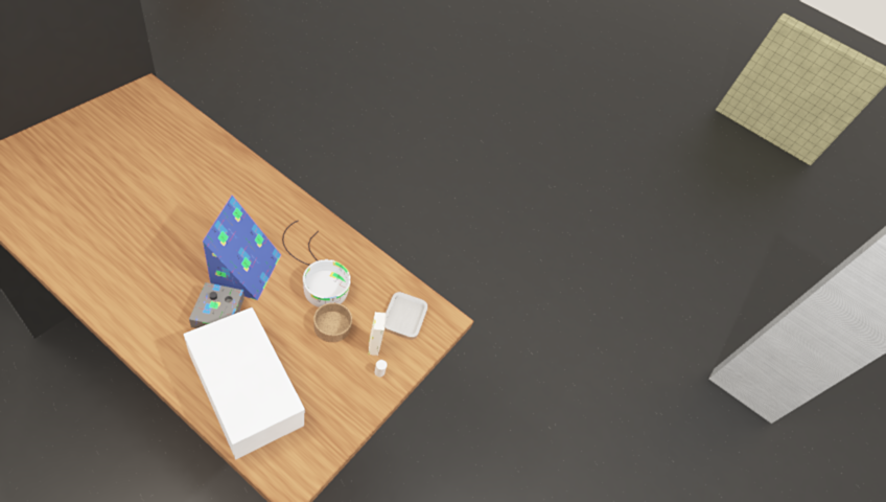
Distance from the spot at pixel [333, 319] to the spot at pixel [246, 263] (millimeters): 204 mm
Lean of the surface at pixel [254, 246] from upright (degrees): 33 degrees
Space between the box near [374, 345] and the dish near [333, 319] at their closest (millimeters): 41 mm
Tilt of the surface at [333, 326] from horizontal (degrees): 0 degrees
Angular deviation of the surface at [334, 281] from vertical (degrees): 90 degrees
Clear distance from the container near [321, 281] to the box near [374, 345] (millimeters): 96 mm
